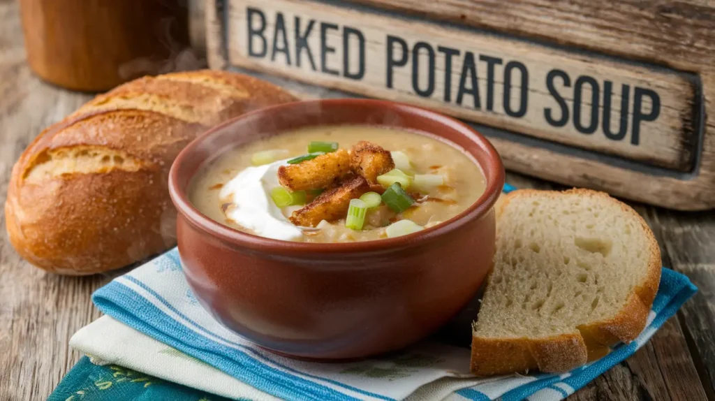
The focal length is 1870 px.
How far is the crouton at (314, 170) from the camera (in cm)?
82.4
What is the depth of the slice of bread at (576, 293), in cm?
85.2
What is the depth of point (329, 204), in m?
0.810
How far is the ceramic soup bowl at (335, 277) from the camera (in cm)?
79.8
